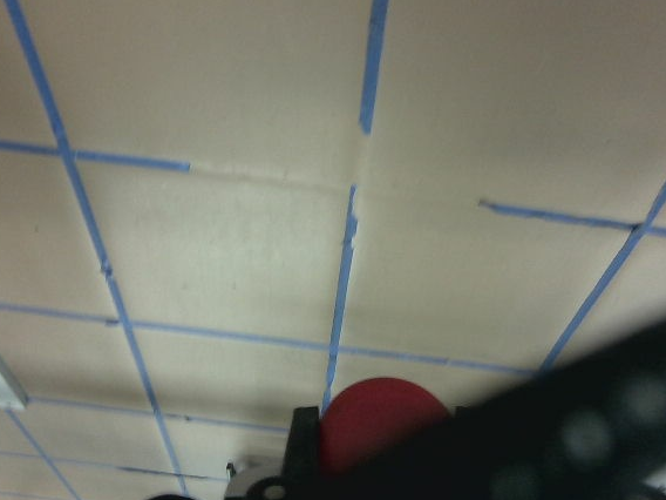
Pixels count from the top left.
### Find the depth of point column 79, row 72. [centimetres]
Roughly 38.9 cm.

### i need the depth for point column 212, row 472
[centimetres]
94.9 cm from the camera.

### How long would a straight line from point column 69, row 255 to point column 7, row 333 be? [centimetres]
Looks like 20.5 cm.

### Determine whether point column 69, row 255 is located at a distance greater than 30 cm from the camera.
Yes.

